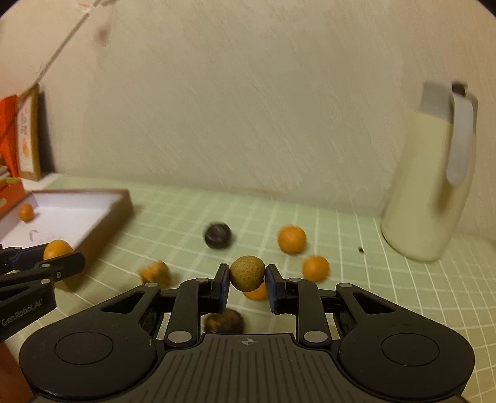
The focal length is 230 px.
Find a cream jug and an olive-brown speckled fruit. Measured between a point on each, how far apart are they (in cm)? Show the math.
Cream jug: at (434, 186), depth ~ 23.7 cm
Olive-brown speckled fruit: at (247, 273), depth ~ 13.3 cm
Offset across the image ~ 26.4 cm
Depth offset = 23.7 - 13.3 = 10.4 cm
Straight-line distance = sqrt(offset across the image**2 + depth offset**2) = sqrt(26.4**2 + 10.4**2) = 28.4 cm
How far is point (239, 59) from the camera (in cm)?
35.4
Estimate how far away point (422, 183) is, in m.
0.253
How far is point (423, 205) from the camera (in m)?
0.259
